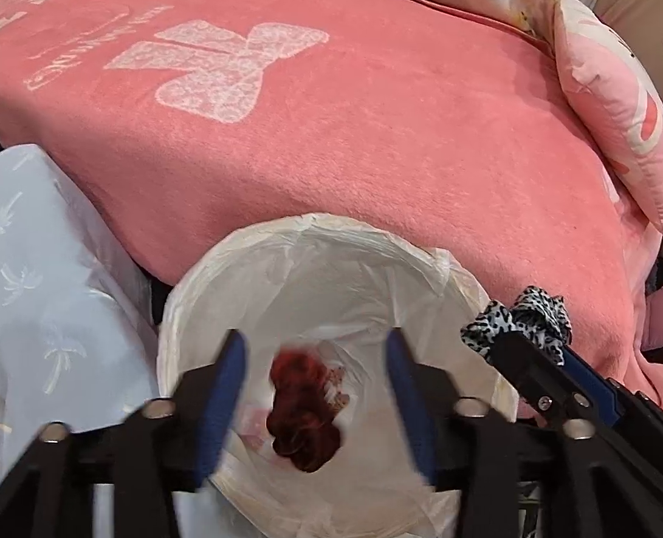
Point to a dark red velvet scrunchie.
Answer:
[304, 416]

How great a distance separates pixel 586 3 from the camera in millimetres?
502

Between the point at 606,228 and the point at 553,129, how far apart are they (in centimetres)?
17.2

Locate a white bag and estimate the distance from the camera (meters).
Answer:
(310, 224), 0.300 meters

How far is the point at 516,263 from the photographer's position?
0.303 m

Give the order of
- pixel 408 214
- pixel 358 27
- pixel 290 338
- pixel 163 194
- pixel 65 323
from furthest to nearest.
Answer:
1. pixel 358 27
2. pixel 290 338
3. pixel 163 194
4. pixel 408 214
5. pixel 65 323

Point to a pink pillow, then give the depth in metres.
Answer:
[614,112], 0.396 metres

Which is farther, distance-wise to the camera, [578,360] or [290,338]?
[290,338]

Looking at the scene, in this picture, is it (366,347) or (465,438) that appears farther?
(366,347)

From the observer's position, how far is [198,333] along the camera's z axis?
268mm

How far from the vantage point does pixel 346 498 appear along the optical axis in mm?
216

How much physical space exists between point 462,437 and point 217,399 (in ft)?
0.200

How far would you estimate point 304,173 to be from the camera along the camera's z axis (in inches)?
12.05

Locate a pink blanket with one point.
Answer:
(371, 118)

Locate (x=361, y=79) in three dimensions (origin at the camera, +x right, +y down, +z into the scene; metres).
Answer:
(0.038, -0.228, 0.408)

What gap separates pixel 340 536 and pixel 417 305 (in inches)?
8.47

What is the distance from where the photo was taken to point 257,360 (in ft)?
1.318

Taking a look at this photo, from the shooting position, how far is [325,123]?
347 mm

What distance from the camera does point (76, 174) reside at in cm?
37.1

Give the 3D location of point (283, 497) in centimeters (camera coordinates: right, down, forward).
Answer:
(-2.8, 14.2, 19.9)

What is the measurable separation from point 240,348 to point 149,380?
0.510ft
